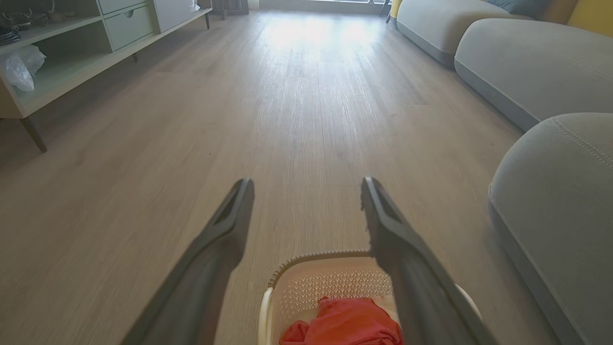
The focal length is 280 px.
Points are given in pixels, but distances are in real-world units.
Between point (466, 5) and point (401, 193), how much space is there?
1503mm

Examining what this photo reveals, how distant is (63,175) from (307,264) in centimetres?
84.3

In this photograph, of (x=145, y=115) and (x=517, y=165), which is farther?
(x=145, y=115)

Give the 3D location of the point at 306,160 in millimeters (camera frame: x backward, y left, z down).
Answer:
(-916, 1, -39)

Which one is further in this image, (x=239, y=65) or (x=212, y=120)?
(x=239, y=65)

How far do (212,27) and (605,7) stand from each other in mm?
2582

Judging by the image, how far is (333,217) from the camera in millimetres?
734

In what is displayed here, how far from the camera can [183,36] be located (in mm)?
2091

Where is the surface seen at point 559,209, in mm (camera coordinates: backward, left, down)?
(-458, -439, 66)

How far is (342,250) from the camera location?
0.658 metres

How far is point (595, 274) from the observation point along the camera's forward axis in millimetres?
388

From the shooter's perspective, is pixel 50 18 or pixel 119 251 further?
pixel 50 18

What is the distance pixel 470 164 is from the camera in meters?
0.935

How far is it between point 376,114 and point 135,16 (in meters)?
1.235

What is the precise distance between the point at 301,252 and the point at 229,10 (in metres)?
2.975

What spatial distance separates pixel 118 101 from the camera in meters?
1.211

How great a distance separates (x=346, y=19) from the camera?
9.090 feet

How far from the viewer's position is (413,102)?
1.289 m

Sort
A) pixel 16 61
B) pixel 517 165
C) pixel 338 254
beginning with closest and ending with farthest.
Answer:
pixel 338 254 < pixel 517 165 < pixel 16 61

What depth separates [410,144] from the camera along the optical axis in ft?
3.326

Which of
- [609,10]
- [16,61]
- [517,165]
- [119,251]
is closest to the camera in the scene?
[517,165]

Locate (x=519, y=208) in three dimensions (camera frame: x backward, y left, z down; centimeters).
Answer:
(-54.8, -43.5, 7.5)

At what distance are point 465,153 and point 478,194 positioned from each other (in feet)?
0.699
